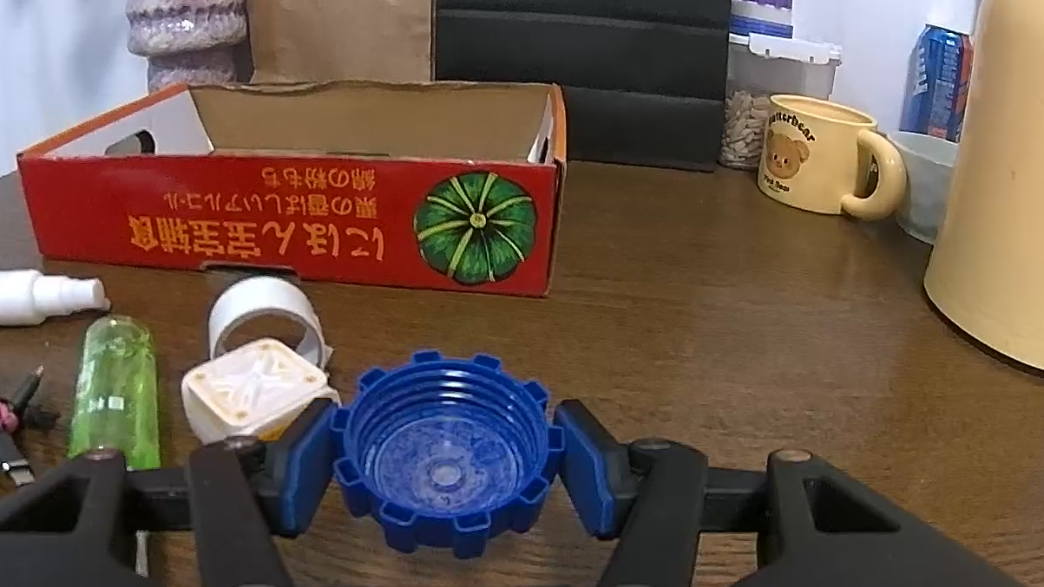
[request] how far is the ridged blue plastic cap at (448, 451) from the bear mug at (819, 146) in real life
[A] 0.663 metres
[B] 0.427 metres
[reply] [B] 0.427 metres
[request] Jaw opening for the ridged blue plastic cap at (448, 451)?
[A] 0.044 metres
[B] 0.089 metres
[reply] [A] 0.044 metres
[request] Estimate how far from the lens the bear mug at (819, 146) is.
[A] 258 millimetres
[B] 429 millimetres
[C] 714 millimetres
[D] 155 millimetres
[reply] [B] 429 millimetres
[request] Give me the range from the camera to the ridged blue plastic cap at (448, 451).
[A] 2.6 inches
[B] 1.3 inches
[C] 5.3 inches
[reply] [C] 5.3 inches
